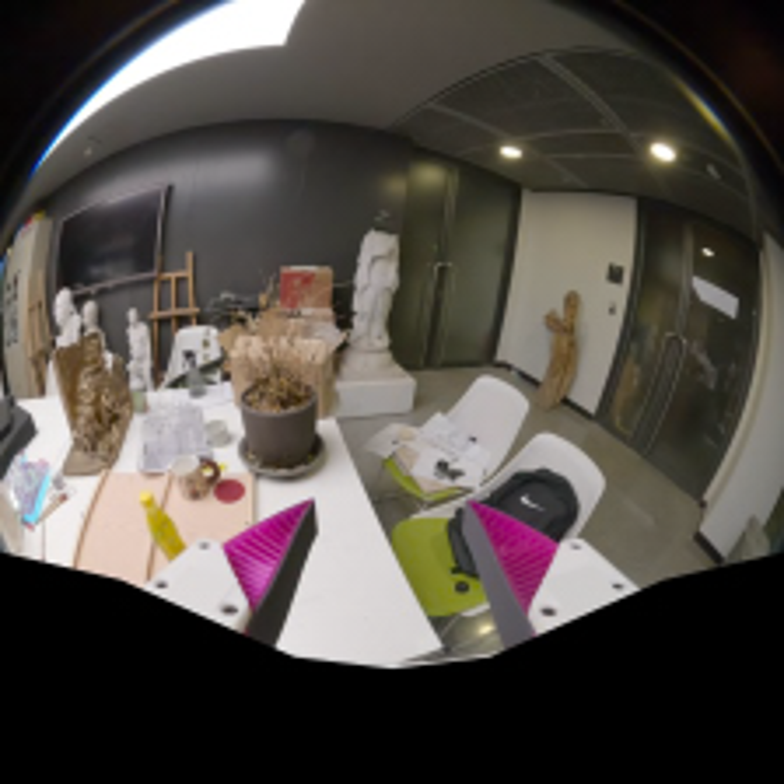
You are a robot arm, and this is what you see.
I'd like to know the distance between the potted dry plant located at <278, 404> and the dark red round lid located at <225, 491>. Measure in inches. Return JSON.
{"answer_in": 11.4}
